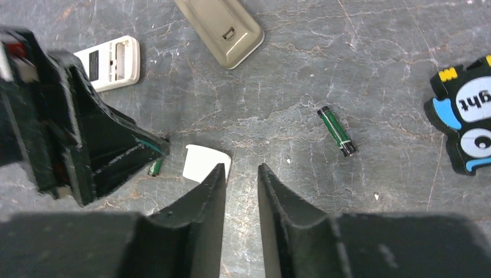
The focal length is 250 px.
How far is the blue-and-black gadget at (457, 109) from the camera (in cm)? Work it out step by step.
Real size ≈ 7.0 cm
Opposite edges: (457, 65), (457, 173)
Size in pixels = 173 - 65 = 108 px
Distance = focal length × real size / size in pixels = 250 × 7.0 / 108 = 16.2 cm
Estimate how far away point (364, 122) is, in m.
0.194
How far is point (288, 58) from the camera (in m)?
0.222
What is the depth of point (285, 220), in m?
0.066
